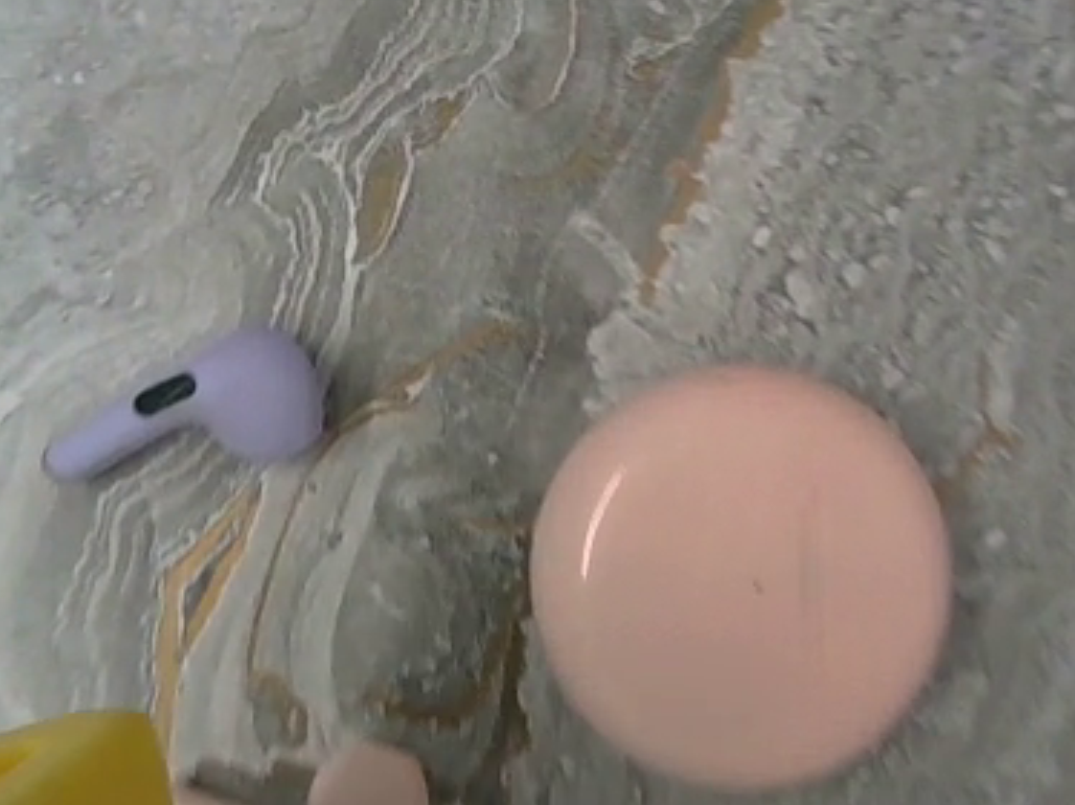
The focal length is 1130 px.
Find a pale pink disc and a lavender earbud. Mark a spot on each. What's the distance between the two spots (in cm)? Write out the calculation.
Pale pink disc: pixel (743, 550), depth ≈ 12.7 cm
Lavender earbud: pixel (251, 392), depth ≈ 12.9 cm
Difference across the image ≈ 5.9 cm
Depth difference = 12.9 − 12.7 = 0.2 cm
Distance = √(difference across the image² + depth difference²) = √(5.9² + 0.2²) = 5.9 cm
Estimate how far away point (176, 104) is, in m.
0.141
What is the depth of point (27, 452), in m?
0.136
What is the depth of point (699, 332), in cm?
14.7
